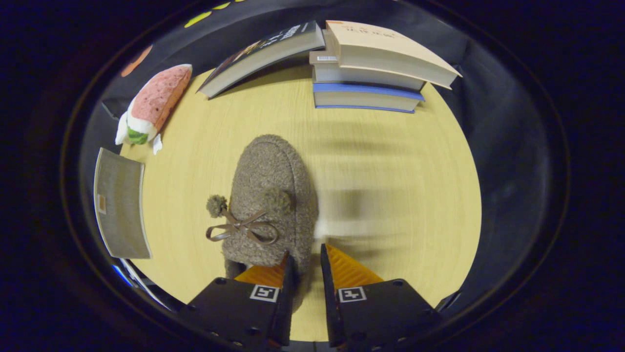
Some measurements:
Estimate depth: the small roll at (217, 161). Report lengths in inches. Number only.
Small roll not found.

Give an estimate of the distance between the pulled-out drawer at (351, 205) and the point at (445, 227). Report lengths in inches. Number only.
Not visible.

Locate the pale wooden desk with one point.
(390, 171)

